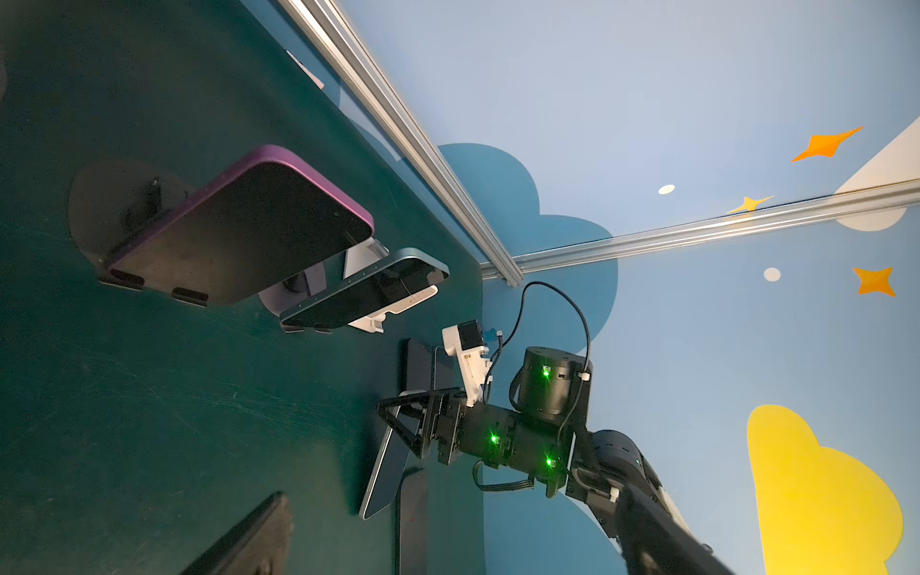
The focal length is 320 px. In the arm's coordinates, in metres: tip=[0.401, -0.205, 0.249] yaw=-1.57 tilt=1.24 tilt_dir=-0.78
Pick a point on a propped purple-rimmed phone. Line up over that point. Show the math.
Propped purple-rimmed phone: pixel (238, 234)
Spot straight below the gripper: (93, 465)
Error right in the image ≈ -0.005 m, ignoring height (the point only appears right of the landing spot because of the viewpoint)
Error up in the image ≈ 0.110 m
Image right, in the arm's axes = (cos(yaw), sin(yaw)) = (cos(-1.57), sin(-1.57)) = (0.001, -1.000)
Image up, in the arm's axes = (-sin(yaw), cos(yaw)) = (1.000, 0.001)
Move = error right × image right + error up × image up = -0.005 × (0.001, -1.000) + 0.110 × (1.000, 0.001) = (0.110, 0.005) m
Target = tip + move = (0.401, -0.205) + (0.110, 0.005) = (0.511, -0.200) m
Distance to move = √(0.110² + 0.005²) = 0.110 m
Lined up already (within 0.02 m)? 0.110 ≥ 0.02, so no
